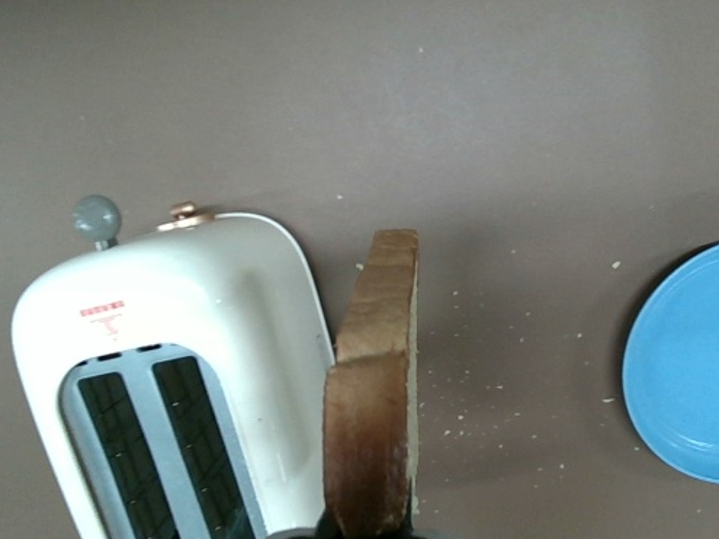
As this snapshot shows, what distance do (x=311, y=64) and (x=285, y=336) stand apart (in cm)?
20.5

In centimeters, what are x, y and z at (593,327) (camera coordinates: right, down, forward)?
(18.4, 4.6, 42.7)

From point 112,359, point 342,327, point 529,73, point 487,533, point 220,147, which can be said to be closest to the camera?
point 342,327

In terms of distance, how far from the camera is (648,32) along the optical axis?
1.269 feet

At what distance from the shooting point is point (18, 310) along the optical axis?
298 mm

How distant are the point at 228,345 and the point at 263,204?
175 millimetres

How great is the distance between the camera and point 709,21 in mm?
381

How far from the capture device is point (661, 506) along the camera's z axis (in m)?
0.448

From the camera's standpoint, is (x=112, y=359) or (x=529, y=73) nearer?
(x=112, y=359)

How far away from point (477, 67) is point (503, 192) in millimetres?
91

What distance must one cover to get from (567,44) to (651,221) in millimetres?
144

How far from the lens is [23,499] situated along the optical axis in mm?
506

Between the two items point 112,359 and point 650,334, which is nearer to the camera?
point 112,359

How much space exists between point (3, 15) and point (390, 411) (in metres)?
0.457

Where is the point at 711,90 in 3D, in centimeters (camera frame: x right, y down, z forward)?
(25.3, -12.9, 38.9)

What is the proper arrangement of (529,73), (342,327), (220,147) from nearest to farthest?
(342,327), (529,73), (220,147)

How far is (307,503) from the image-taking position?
31.0 cm

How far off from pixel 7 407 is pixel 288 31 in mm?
385

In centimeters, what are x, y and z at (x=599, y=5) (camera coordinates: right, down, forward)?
(16.8, -18.6, 38.8)

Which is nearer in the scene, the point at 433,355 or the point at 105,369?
the point at 105,369

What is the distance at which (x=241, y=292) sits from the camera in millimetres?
298

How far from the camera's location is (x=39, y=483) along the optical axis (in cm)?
50.1

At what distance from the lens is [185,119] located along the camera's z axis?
0.433 m
